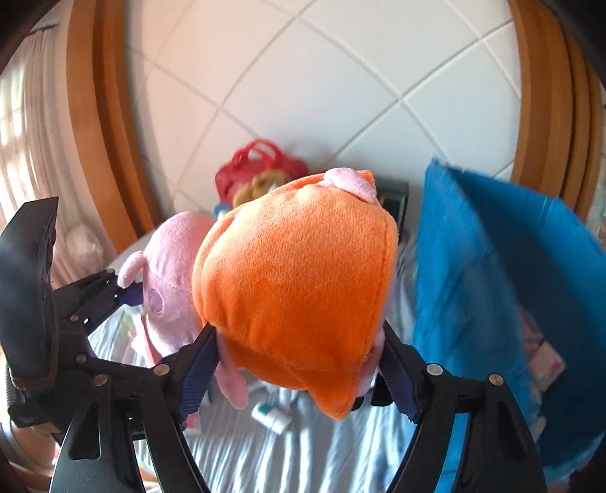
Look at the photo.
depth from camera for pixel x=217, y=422 31.1 centimetres
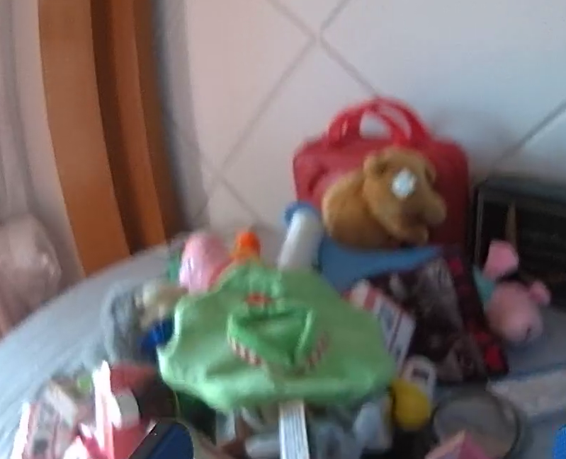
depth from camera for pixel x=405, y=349 45.5 centimetres
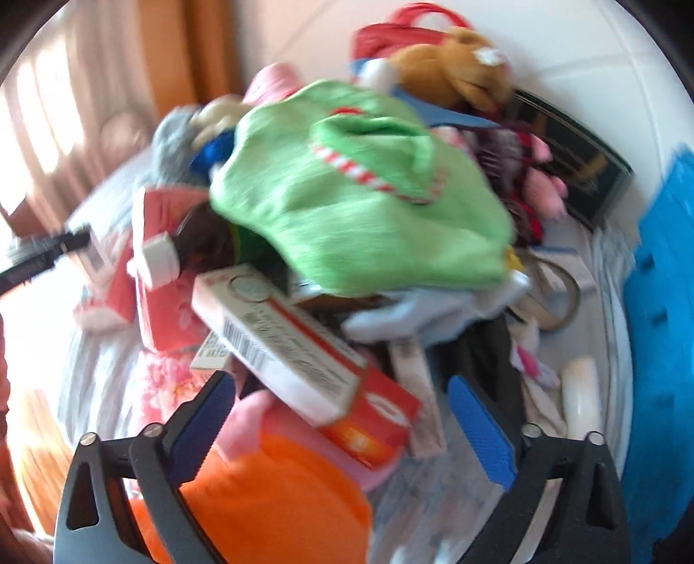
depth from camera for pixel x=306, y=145 14.8 centimetres
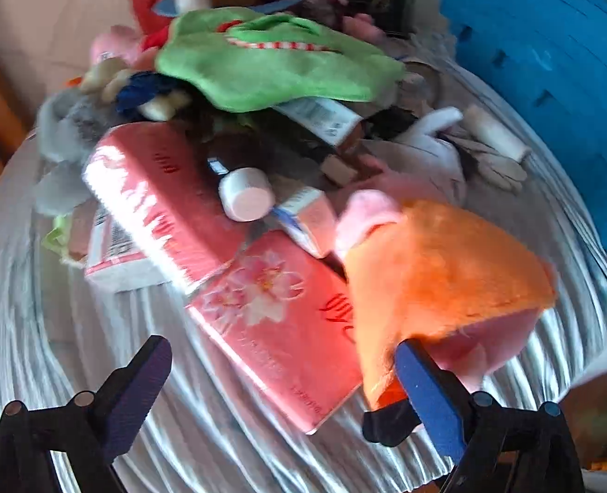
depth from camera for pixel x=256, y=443 16.8 centimetres
